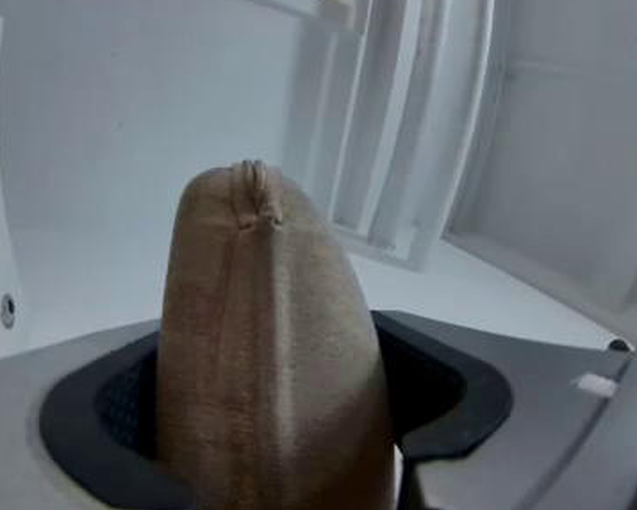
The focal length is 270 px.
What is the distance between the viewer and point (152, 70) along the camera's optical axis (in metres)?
0.627

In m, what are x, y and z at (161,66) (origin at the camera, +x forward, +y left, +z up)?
(0.637, 0.508, 0.593)

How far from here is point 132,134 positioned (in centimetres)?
70.2

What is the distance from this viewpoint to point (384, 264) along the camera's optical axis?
3.771 feet

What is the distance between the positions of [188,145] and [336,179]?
734 millimetres

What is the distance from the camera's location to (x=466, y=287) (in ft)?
3.647

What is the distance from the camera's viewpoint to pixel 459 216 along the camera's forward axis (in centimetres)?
207.4

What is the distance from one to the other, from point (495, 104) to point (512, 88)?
0.704ft

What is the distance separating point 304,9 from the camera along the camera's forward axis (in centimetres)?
76.2

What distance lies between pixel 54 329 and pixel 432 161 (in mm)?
1370

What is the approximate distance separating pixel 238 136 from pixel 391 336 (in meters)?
1.009

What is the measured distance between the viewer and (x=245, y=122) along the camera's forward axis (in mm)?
903

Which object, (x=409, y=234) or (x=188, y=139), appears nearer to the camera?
(x=188, y=139)

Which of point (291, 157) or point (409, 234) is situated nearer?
point (291, 157)

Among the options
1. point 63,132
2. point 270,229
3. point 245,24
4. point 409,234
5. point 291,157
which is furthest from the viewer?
point 409,234

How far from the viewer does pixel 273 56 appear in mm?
824

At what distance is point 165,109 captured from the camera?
719 millimetres

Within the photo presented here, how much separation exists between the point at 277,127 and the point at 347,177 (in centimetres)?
47.1

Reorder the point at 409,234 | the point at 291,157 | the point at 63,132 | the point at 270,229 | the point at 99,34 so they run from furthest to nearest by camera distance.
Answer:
the point at 409,234 → the point at 291,157 → the point at 63,132 → the point at 99,34 → the point at 270,229

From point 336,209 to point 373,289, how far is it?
57.1cm

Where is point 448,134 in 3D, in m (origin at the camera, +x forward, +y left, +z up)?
(0.888, -0.493, 0.417)

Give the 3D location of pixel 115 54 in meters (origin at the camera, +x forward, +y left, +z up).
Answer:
(0.533, 0.629, 0.592)

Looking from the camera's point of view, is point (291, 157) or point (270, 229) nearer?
point (270, 229)
